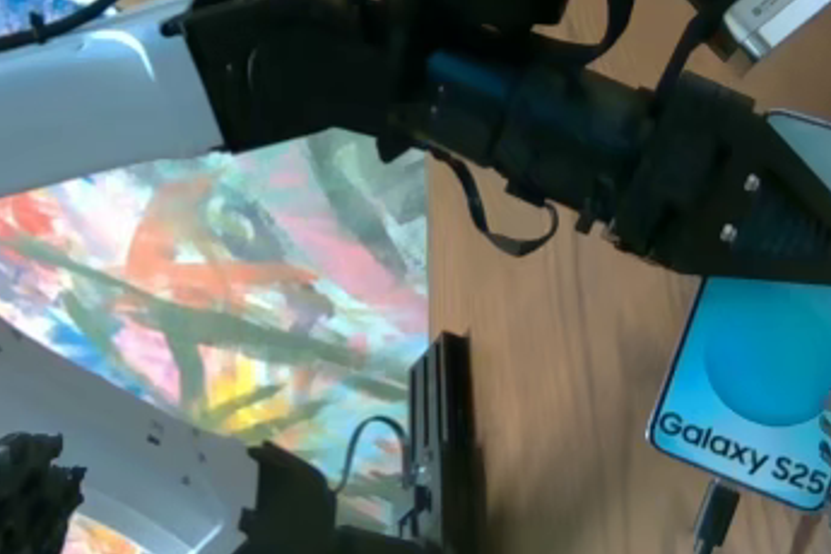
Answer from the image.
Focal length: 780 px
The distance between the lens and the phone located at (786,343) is 0.30 m.
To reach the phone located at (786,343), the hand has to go right.
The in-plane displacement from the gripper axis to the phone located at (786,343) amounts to 0.14 m to the right and 0.11 m down.
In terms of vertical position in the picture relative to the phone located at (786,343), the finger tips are further down.
